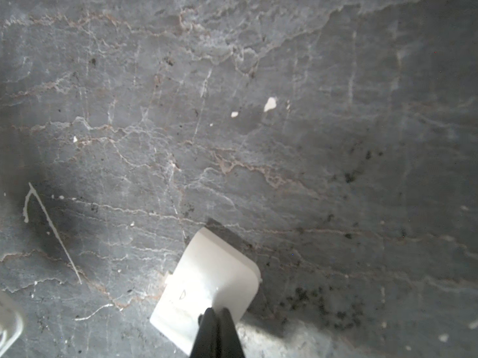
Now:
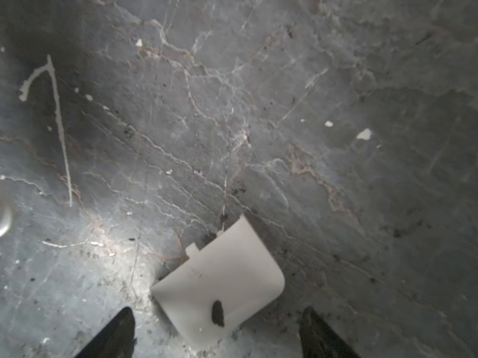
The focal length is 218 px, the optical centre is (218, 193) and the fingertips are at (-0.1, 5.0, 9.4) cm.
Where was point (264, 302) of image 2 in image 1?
[248, 301]
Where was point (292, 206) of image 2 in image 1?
[238, 202]
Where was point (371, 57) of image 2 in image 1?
[242, 36]
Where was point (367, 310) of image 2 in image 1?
[358, 268]
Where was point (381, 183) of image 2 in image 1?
[307, 138]
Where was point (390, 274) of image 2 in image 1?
[363, 222]
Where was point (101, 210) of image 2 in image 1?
[100, 277]
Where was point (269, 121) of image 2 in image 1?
[186, 141]
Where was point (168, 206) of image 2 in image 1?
[143, 251]
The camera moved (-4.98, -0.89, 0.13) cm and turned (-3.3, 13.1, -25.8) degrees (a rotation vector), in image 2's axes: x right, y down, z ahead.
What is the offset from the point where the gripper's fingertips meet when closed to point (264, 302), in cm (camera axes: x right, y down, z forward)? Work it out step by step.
In image 1: (248, 301)
Lens distortion: small
With the camera's turn undone = (248, 301) rotated by (3.3, -13.1, 25.8) degrees = (152, 279)
Parallax in x = 152 - 264 = -112 px
Pixels from centre = 152 - 218 = -66 px
Depth = (focal length * move right - pixels from centre * move ahead) / parallax = (218 * (-4.98) - (-66) * 0.13) / (-112) = (-1085.64 - (-8.58)) / (-112) = -1077.06 / (-112) = 9.6 cm
Right of the camera ~ 2.0 cm
Down from the camera ~ 4.5 cm
From the fingertips = (right, down, depth) - fingertips = (2.0, 4.5, 9.6) - (-0.1, 5.0, 9.4) = (2.1, -0.5, 0.2) cm
If I closed now, would that point be between the fingertips? maybe
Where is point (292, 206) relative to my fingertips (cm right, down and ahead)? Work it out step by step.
In image 1: (238, 202)
Lens distortion: small
With the camera's turn undone = (238, 202) rotated by (3.3, -13.1, 25.8) degrees = (186, 187)
Parallax in x = 186 - 292 = -106 px
Pixels from centre = 186 - 218 = -32 px
Depth = (focal length * move right - pixels from centre * move ahead) / parallax = (218 * (-4.98) - (-32) * 0.13) / (-106) = (-1085.64 - (-4.16)) / (-106) = -1081.48 / (-106) = 10.2 cm
Right of the camera = (x - centre x) * depth / focal length = (292 - 218) * 10.2 / 218 = 3.5 cm
Down from the camera = (y - centre y) * depth / focal length = (206 - 193) * 10.2 / 218 = 0.6 cm
From the fingertips = (right, down, depth) - fingertips = (3.5, 0.6, 10.2) - (-0.1, 5.0, 9.4) = (3.6, -4.4, 0.8) cm
If I closed now, would that point be between the fingertips? no
